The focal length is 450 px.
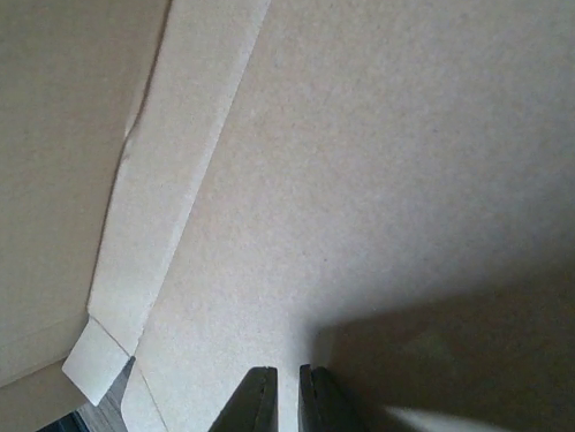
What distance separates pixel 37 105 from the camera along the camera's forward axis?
0.099 meters

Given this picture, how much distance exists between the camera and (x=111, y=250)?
0.164 meters

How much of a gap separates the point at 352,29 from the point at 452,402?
0.057 meters

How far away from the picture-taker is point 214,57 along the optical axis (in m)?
0.097

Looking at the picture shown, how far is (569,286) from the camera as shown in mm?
51

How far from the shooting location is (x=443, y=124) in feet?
0.190

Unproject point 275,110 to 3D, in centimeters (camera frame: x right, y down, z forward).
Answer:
(-0.2, -1.9, 8.2)

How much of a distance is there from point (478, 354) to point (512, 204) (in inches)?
0.86

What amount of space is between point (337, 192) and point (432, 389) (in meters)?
0.034

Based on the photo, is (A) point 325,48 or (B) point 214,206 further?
(B) point 214,206

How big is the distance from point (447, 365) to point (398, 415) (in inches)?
0.63

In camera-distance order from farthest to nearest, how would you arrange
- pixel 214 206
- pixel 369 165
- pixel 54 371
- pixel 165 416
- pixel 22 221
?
1. pixel 54 371
2. pixel 165 416
3. pixel 22 221
4. pixel 214 206
5. pixel 369 165

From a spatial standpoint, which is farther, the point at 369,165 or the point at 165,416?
the point at 165,416

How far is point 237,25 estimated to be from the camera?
0.291ft

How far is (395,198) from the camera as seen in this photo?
6.6 centimetres

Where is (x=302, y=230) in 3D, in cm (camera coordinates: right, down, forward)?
(0.3, 0.3, 8.3)

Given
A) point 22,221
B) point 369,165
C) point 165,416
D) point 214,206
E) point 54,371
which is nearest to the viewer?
point 369,165

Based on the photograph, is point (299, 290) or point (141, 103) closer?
point (299, 290)

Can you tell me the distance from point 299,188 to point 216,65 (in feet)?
0.119

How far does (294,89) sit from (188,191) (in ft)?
0.161

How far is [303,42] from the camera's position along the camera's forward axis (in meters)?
0.073

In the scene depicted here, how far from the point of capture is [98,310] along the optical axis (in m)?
0.193

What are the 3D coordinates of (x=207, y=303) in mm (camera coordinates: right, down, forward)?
(-21, 23, 119)
